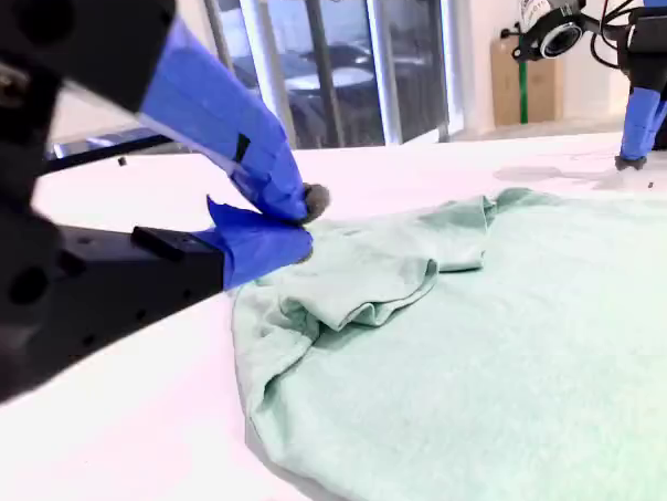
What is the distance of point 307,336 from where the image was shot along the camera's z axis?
169 millimetres

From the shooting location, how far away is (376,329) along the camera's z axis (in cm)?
17.1

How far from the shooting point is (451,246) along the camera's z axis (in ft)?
0.706

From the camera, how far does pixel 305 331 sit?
0.172 m
